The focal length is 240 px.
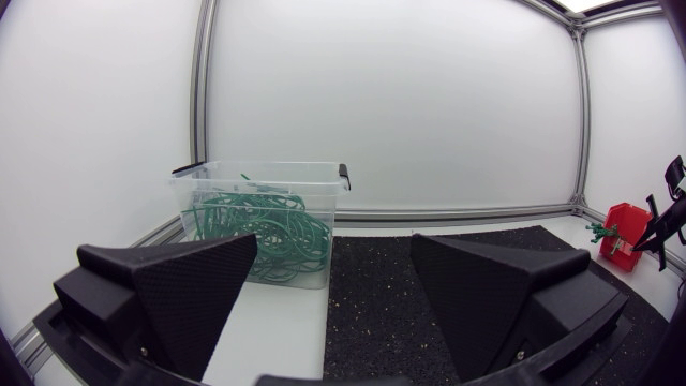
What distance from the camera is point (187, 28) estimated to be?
0.481 m

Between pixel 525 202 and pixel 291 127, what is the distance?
2.596ft

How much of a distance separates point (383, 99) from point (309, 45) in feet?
0.786

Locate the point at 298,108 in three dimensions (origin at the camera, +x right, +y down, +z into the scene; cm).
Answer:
(-8.8, -16.9, 60.3)

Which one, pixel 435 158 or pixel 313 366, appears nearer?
pixel 313 366

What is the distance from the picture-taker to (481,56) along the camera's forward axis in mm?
553

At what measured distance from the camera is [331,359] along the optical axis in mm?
205

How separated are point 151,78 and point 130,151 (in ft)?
0.556

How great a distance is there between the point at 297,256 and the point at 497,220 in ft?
1.978

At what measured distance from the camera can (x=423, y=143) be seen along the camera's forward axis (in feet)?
2.001

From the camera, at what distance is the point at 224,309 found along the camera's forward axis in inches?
2.86

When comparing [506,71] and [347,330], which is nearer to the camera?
[347,330]

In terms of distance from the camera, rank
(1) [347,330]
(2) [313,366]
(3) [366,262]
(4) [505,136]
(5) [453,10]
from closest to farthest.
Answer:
(2) [313,366]
(1) [347,330]
(3) [366,262]
(5) [453,10]
(4) [505,136]

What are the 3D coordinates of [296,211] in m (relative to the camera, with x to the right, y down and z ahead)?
(-0.048, 0.048, 0.312)

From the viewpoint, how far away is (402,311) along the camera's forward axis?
11.07 inches

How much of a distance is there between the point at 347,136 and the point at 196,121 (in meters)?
0.411

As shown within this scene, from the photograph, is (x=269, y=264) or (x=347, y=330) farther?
(x=269, y=264)

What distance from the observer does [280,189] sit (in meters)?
0.299

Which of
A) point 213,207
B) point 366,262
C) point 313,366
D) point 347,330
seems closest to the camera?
point 313,366

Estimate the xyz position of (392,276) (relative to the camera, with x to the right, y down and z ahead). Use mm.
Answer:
(99, 167, 368)

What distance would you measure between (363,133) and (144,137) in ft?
1.721

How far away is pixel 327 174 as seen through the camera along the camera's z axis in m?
0.475

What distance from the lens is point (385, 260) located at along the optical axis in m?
0.420
